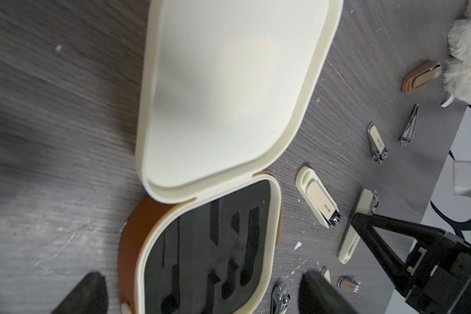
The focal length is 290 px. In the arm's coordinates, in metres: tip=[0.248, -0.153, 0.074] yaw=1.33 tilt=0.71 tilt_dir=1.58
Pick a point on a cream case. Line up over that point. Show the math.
Cream case: pixel (206, 279)
Going straight down, the gripper lands at: (116, 207)
Gap right in the image ≈ 0.042 m
Gap up in the image ≈ -0.053 m
Image right, in the arm's axes = (cos(yaw), sin(yaw)) = (cos(1.33), sin(1.33)) = (0.238, 0.971)
Image up, in the arm's axes = (-sin(yaw), cos(yaw)) = (-0.971, 0.238)
Move = gap right · image right + gap up · image up = 0.042 · (0.238, 0.971) + (-0.053) · (-0.971, 0.238) = (0.061, 0.028) m
New position = tip + move = (0.248, -0.153) + (0.061, 0.028) = (0.309, -0.125) m
Length of the move = √(0.061² + 0.028²) = 0.067 m
Lined up to begin with (within 0.02 m)? 0.067 ≥ 0.02, so no
